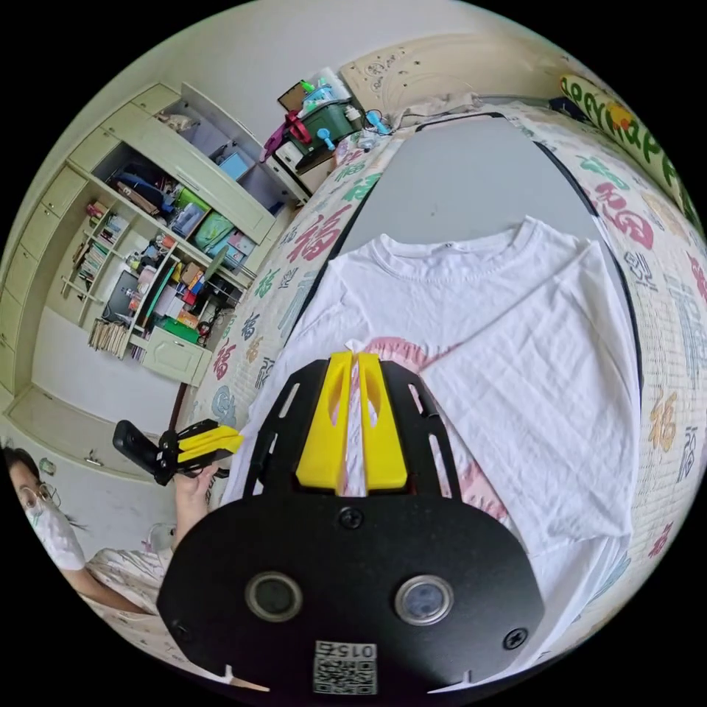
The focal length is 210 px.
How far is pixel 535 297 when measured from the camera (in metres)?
0.22

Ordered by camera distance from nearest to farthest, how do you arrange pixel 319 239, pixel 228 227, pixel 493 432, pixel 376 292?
pixel 493 432
pixel 376 292
pixel 319 239
pixel 228 227

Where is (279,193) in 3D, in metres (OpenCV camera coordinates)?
(-1.202, -2.654, 2.566)

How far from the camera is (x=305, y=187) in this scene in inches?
72.77

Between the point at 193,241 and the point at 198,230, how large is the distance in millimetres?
149

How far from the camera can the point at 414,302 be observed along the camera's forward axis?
0.32 m

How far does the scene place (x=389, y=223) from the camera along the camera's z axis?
1.468 feet

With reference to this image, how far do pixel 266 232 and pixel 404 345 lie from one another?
10.465 feet

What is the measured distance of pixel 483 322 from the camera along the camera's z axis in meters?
0.25

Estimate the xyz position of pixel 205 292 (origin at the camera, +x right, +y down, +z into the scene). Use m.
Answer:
(-1.966, -0.890, 2.243)

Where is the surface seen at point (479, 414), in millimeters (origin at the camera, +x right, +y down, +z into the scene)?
(147, 64, 216)

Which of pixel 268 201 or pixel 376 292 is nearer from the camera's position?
pixel 376 292

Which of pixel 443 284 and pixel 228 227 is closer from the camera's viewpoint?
pixel 443 284

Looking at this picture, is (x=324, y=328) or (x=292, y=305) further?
(x=292, y=305)

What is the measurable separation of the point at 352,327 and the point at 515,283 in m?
0.28

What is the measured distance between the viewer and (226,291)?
229.4 cm

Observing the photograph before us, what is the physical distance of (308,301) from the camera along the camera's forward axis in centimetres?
50.8

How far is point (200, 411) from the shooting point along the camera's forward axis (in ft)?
2.27

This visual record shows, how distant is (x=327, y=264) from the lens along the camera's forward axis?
530 mm

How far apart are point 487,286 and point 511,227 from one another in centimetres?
15.4

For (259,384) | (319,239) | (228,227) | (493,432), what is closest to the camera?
(493,432)

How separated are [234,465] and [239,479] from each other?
5.2 centimetres

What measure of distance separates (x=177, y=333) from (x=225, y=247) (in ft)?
4.19
